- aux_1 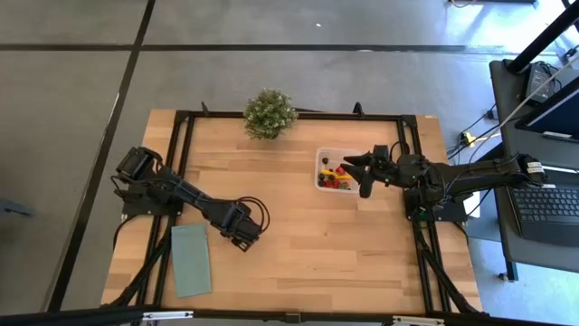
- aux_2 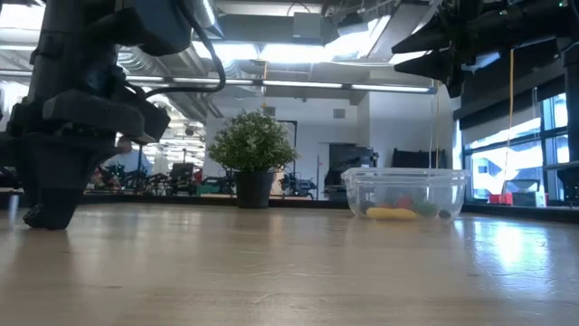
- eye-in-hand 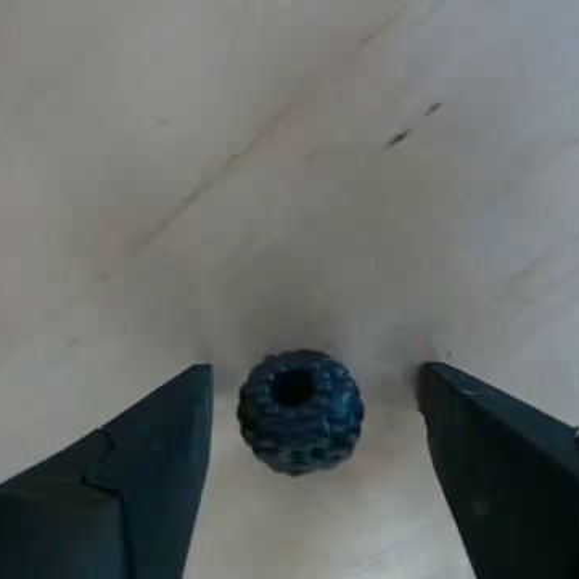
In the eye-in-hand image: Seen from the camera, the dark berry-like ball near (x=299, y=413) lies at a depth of nine centimetres.
